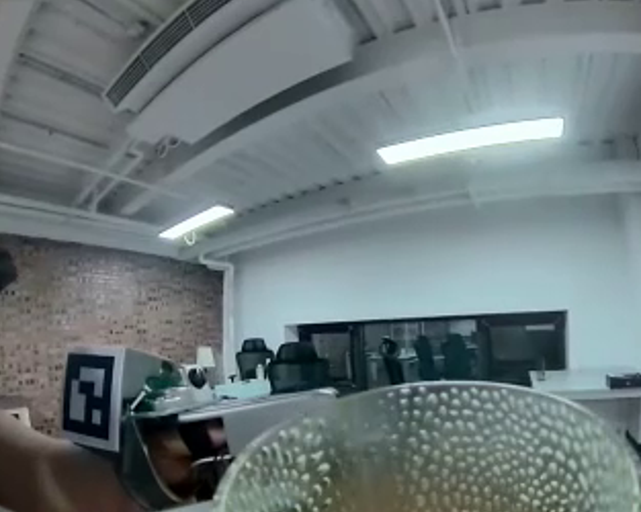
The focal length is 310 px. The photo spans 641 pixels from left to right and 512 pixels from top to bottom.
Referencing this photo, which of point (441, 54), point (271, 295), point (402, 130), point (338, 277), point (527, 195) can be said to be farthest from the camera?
point (271, 295)

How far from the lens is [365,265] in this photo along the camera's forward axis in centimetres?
364.6

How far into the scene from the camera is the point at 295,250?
4331 mm

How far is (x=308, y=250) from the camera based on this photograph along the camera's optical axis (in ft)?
13.81

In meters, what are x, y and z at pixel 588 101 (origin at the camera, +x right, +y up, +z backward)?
(1.848, 1.338, -1.751)

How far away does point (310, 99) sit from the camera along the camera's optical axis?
1.98 meters

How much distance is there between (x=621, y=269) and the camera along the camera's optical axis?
76.74 inches

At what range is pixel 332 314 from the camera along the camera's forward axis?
3814 millimetres

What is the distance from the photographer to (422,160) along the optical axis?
3007 mm

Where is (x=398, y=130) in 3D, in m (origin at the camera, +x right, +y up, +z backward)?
(0.613, 1.114, -2.678)

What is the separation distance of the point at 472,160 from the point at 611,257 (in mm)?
1595

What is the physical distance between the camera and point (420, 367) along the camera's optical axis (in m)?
3.19

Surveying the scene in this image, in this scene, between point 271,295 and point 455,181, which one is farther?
point 271,295

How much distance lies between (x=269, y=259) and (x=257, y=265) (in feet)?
0.85

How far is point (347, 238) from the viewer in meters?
3.87

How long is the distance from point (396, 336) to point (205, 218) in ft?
7.73

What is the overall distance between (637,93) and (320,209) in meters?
2.95

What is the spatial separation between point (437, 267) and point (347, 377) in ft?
6.11

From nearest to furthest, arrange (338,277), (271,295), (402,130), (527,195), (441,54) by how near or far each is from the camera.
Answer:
(441,54)
(527,195)
(402,130)
(338,277)
(271,295)

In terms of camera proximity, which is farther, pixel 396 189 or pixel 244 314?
pixel 244 314

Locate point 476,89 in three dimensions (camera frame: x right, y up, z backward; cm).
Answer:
(100.4, 126.4, -201.2)

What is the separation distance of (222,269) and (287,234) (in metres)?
1.71

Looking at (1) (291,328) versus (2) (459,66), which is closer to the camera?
(2) (459,66)
